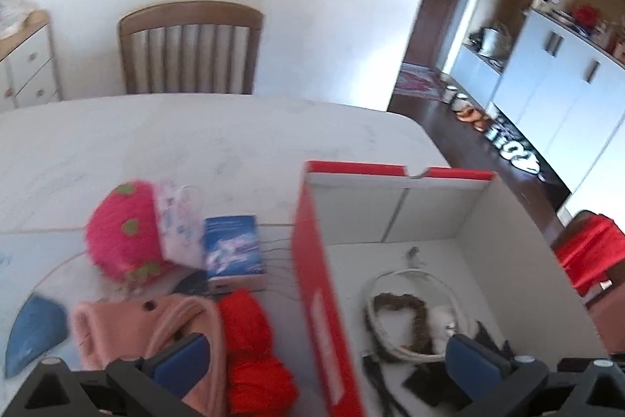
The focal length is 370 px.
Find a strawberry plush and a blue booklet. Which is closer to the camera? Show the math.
Strawberry plush: at (123, 232), depth ≈ 26.1 cm
Blue booklet: at (236, 251), depth ≈ 32.1 cm
Compare the depths: 26.1 < 32.1
Answer: strawberry plush
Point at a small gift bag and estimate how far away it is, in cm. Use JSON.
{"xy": [182, 222], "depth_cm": 29.7}
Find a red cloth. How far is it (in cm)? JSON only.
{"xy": [255, 354], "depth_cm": 25.8}
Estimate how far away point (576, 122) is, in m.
1.62
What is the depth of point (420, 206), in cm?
36.4
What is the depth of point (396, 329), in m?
0.33
